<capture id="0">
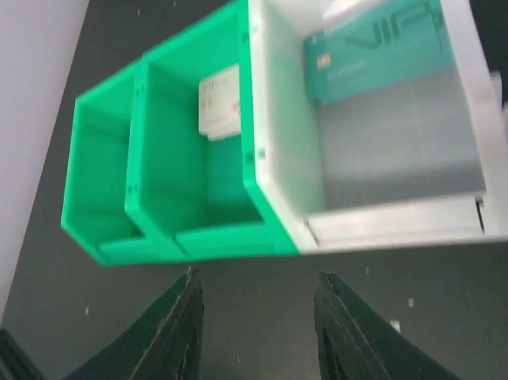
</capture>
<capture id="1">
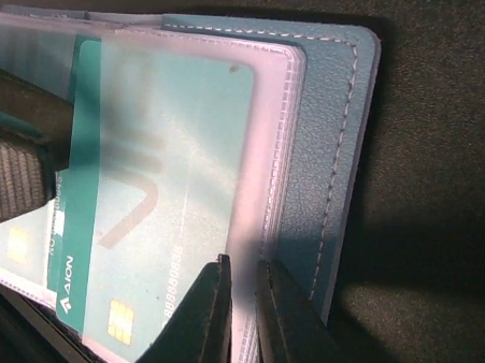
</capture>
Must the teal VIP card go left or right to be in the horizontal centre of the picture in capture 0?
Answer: Left.
